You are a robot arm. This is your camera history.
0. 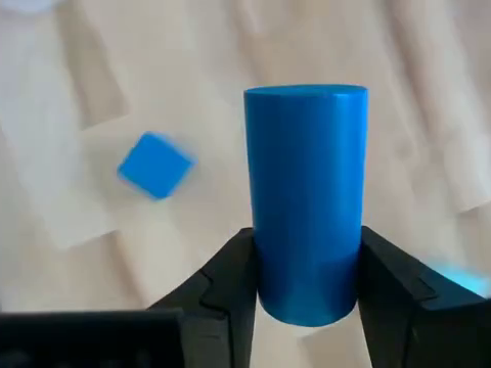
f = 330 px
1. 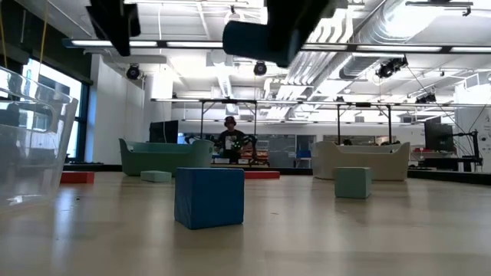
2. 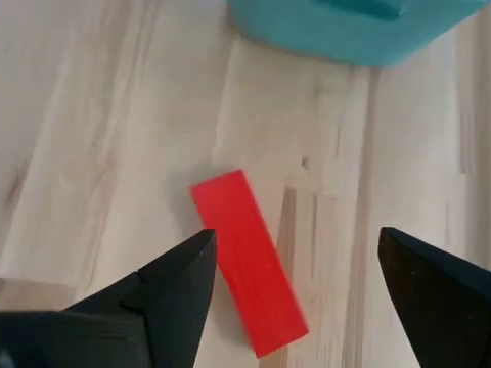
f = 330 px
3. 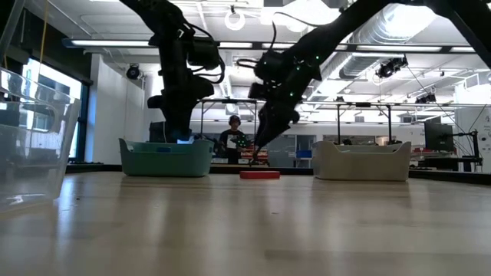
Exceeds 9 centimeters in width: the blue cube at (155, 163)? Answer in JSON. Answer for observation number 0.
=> {"answer": false}
